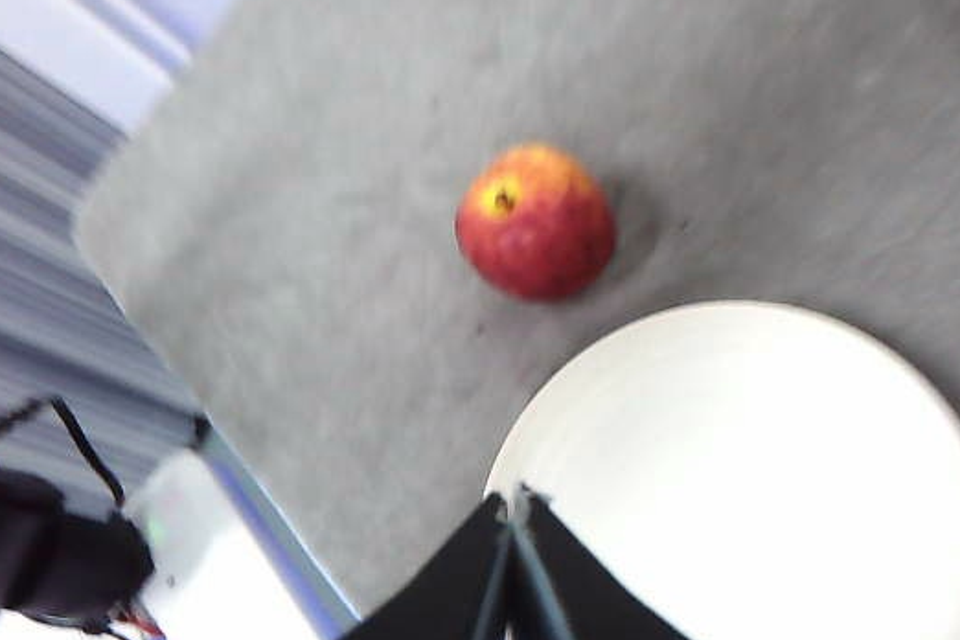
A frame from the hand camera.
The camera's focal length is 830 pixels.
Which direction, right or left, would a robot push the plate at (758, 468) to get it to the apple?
left
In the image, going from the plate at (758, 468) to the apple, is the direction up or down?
up
